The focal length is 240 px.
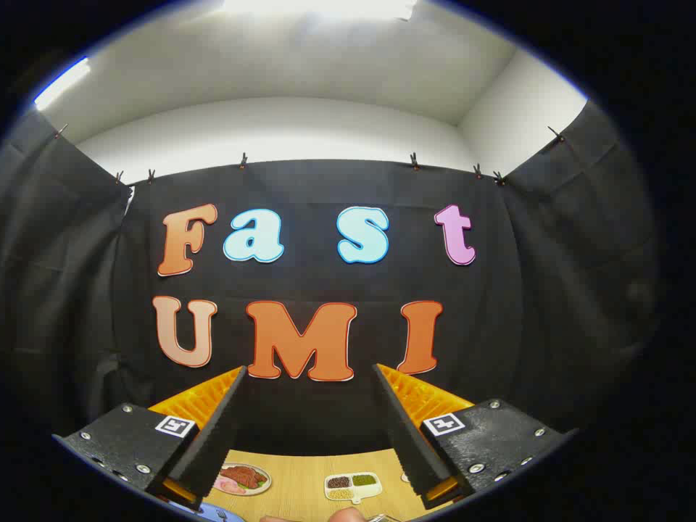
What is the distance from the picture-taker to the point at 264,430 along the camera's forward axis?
576mm

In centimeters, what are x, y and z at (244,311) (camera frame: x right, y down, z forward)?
(-32.0, 18.1, 67.8)

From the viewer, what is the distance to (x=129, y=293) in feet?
2.11

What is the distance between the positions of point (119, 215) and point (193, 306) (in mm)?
658

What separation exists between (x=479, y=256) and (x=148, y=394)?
1482 millimetres

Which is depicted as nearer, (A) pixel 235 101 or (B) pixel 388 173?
(B) pixel 388 173

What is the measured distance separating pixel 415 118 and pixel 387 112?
226 millimetres

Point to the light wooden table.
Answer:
[299, 486]

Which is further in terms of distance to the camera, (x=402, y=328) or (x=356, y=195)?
(x=356, y=195)

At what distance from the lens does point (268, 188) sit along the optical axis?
792 millimetres

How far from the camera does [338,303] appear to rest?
27.81 inches

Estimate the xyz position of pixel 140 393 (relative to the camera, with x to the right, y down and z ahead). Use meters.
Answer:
(-0.848, 0.646, 0.545)

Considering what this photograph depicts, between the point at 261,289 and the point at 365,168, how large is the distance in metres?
0.63

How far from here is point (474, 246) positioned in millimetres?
809

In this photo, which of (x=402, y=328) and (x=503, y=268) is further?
(x=503, y=268)

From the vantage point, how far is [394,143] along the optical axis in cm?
131.2

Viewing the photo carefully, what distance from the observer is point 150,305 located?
652 mm

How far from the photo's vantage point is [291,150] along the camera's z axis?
115.3cm
